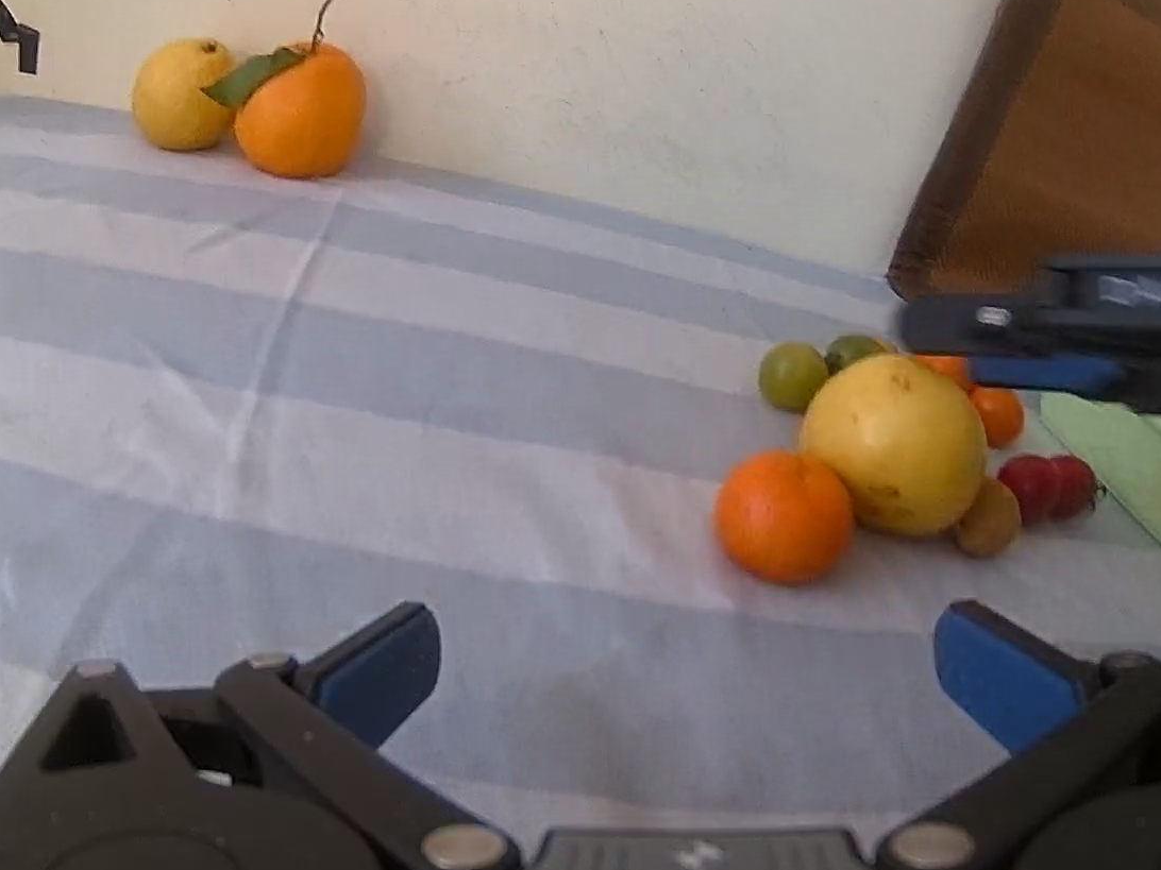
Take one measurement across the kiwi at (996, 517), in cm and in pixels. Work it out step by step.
Real size ≈ 2.8 cm
Edges: (970, 556), (1013, 492)
Apparent size = √((1013 − 970)² + (556 − 492)²) = 77 px
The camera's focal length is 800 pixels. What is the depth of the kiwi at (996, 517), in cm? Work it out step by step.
Distance = focal length × real size ÷ apparent size = 800 × 2.8 ÷ 77 = 29.1 cm
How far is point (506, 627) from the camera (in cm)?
18.9
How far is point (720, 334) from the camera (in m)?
0.38
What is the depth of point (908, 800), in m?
0.18
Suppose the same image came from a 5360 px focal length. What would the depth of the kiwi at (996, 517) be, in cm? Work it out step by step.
Distance = focal length × real size ÷ apparent size = 5360 × 2.8 ÷ 77 = 194.9 cm
